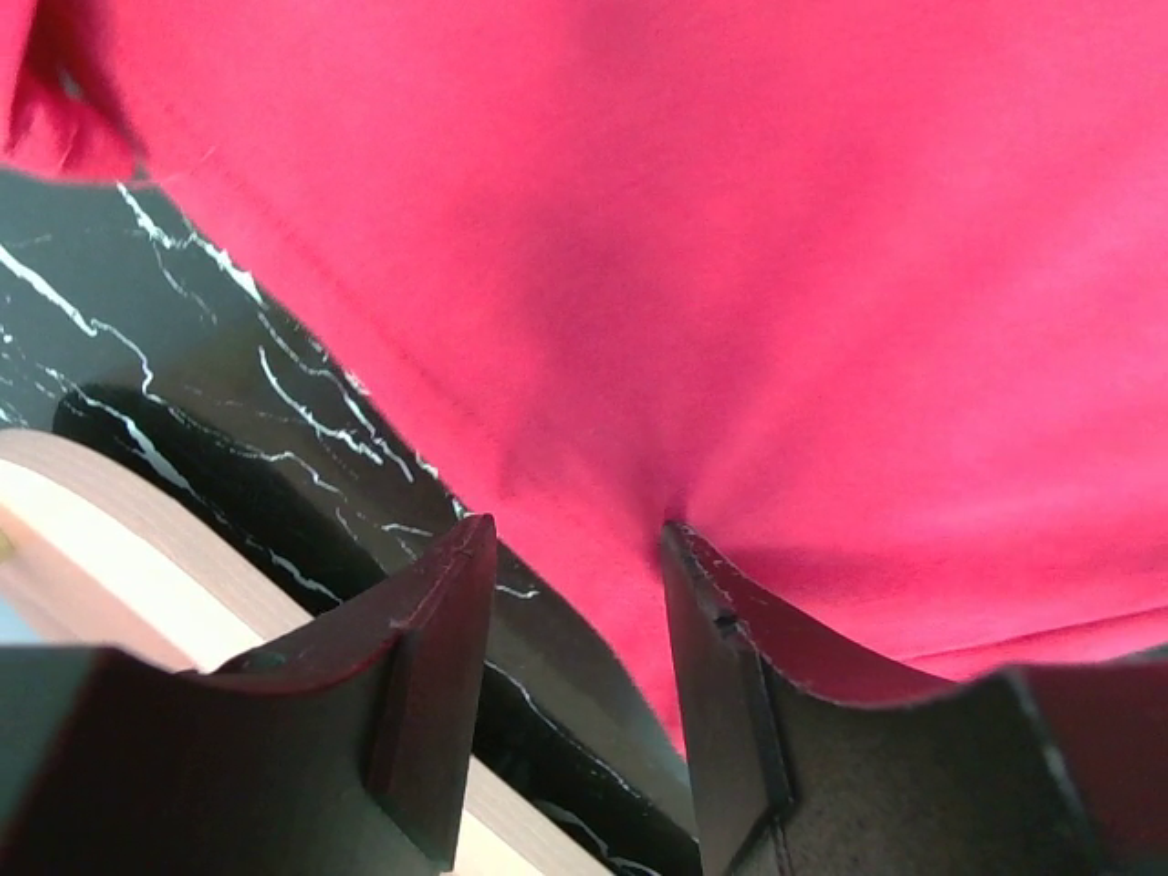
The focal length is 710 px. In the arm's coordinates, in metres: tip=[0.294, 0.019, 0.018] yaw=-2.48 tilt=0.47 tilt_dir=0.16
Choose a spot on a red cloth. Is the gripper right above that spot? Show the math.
Red cloth: at (796, 278)
Spot straight below the gripper: (597, 507)
Error right in the image ≈ 0.031 m
Error up in the image ≈ 0.058 m
Image right, in the arm's axes = (cos(yaw), sin(yaw)) = (cos(-2.48), sin(-2.48)) = (-0.789, -0.614)
Image up, in the arm's axes = (-sin(yaw), cos(yaw)) = (0.614, -0.789)
Move = error right * image right + error up * image up = 0.031 * (-0.789, -0.614) + 0.058 * (0.614, -0.789) = (0.011, -0.065) m
Target = tip + move = (0.294, 0.019) + (0.011, -0.065) = (0.305, -0.046) m
Length of the move = sqrt(0.011^2 + (-0.065)^2) = 0.066 m
Lined up (within 0.02 m)? 0.066 >= 0.02, so no
